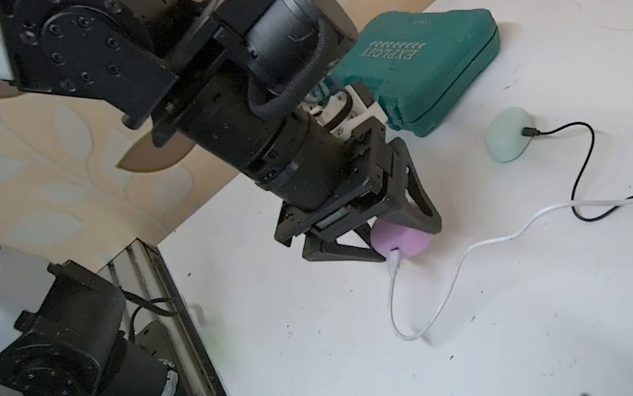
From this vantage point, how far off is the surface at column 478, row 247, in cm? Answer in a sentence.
The depth of the surface at column 478, row 247 is 39.2 cm.
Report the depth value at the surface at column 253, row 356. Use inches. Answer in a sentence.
The estimated depth of the surface at column 253, row 356 from the camera is 18.5 in.
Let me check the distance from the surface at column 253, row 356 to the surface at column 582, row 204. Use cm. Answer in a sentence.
The segment joining the surface at column 253, row 356 and the surface at column 582, row 204 has a length of 33.4 cm.
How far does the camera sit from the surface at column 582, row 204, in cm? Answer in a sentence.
The surface at column 582, row 204 sits 35.1 cm from the camera.
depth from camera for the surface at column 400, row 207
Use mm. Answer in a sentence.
The distance between the lens and the surface at column 400, row 207 is 321 mm.
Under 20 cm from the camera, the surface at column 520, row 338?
no
